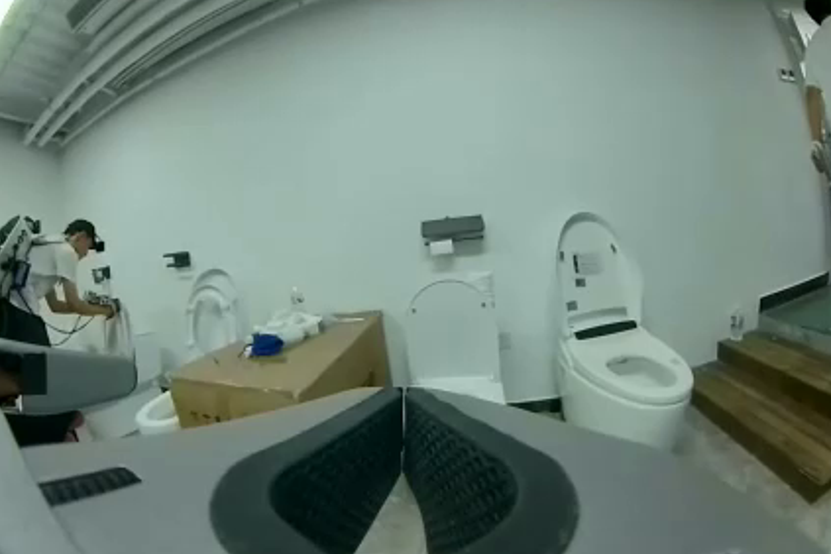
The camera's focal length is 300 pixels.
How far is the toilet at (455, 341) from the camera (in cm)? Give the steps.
Actual size ≈ 36.3 cm
Endpoints: (406, 347), (498, 337)
Size in the image = √((498 - 406)² + (347 - 337)²) = 93 px
Distance = focal length × actual size / size in the image = 300 × 36.3 / 93 = 117.1 cm
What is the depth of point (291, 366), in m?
0.880
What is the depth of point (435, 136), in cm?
139.7
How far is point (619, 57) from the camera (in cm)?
121.8
